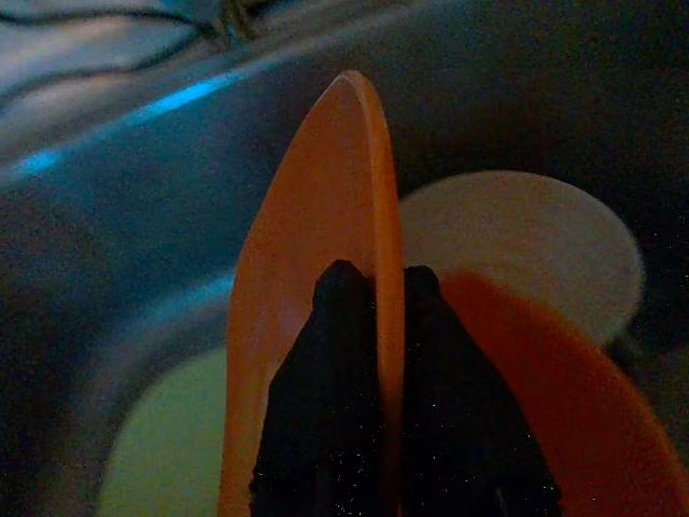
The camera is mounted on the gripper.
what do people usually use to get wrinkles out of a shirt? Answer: A clothes iron.
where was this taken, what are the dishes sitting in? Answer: The dishes are in a metal sink.
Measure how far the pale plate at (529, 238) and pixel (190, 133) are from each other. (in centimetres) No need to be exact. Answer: ~23 centimeters.
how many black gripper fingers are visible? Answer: Two black gripper fingers are visible.
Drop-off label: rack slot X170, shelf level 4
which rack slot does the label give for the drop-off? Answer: The label gives rack slot X170.
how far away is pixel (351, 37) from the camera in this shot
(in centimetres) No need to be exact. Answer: ~27 centimeters.
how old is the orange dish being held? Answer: Can't tell from the photo.
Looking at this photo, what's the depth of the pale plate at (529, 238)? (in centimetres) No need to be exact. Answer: ~26 centimeters.
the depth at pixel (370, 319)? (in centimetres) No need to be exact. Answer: ~7 centimeters.
